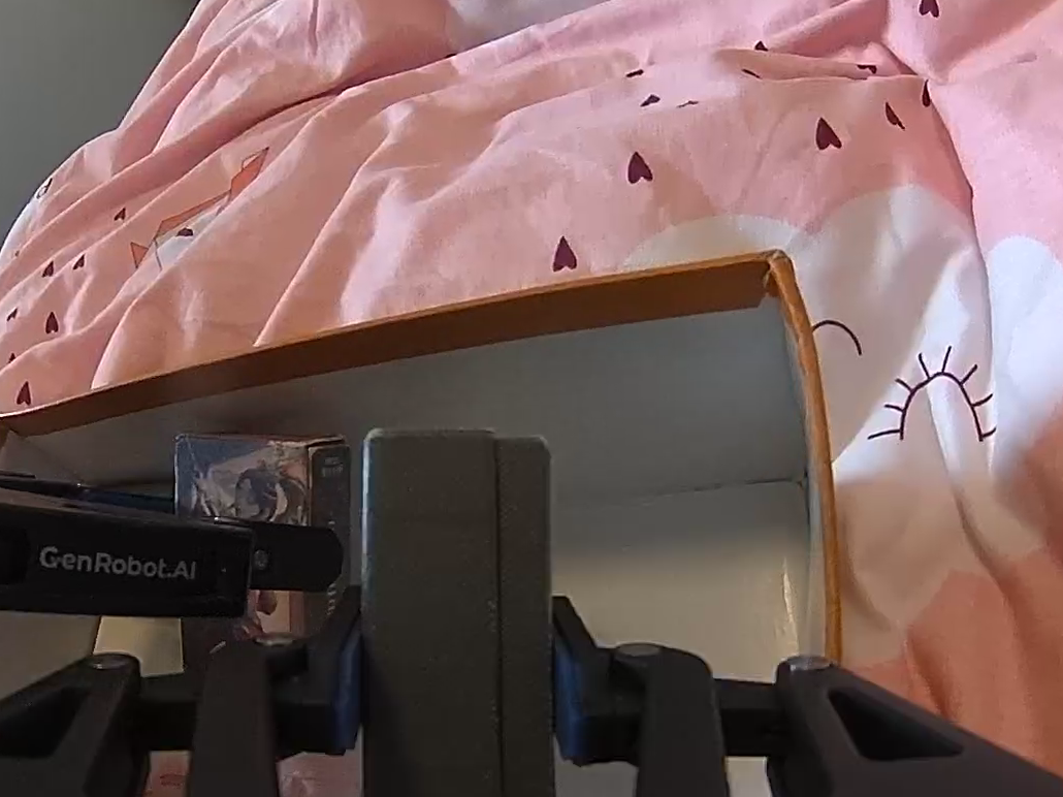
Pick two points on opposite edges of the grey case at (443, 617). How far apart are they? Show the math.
True span ≈ 2.9 cm
Edges: (362, 618), (550, 616)
Span in pixels = √((550 - 362)² + (618 - 616)²) = 188 px
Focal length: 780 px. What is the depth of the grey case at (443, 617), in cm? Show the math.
Depth = focal length × true span / span in pixels = 780 × 2.9 / 188 = 12.0 cm
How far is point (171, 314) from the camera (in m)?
0.383
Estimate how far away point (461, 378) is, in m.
0.215
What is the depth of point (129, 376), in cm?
37.6
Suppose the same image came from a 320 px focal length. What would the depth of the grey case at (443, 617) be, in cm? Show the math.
Depth = focal length × true span / span in pixels = 320 × 2.9 / 188 = 4.9 cm
